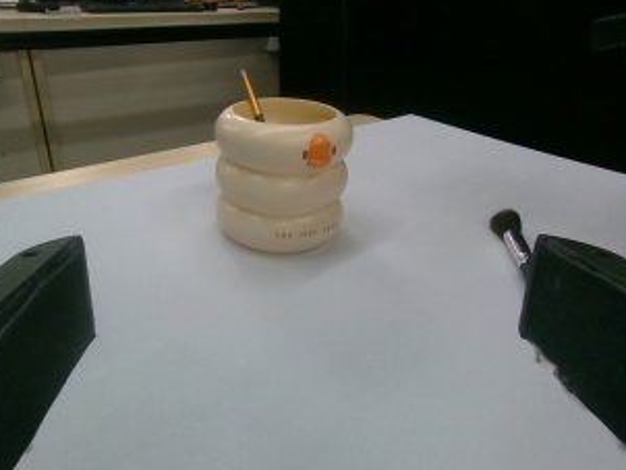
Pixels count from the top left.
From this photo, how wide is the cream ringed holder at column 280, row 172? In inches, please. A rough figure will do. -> 4 in.
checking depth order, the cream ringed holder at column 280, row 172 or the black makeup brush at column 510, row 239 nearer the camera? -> The cream ringed holder.
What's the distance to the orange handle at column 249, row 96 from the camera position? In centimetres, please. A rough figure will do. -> 35 cm.
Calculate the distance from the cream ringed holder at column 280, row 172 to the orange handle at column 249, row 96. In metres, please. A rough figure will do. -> 0.08 m.
